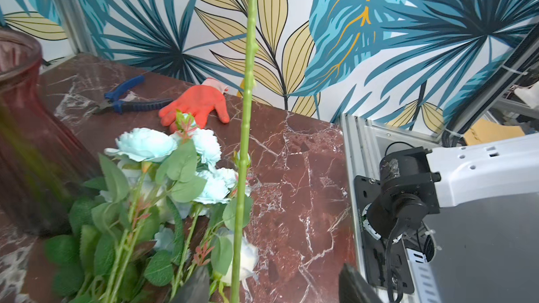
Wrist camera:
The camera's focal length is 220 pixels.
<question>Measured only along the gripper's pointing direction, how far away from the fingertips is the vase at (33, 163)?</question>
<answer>13.8 cm.</answer>
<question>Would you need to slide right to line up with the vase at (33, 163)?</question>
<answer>No.</answer>
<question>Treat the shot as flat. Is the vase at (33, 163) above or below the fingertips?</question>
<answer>Above.</answer>
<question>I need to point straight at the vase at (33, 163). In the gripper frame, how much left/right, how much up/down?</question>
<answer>25.1 cm left, 3.3 cm down.</answer>
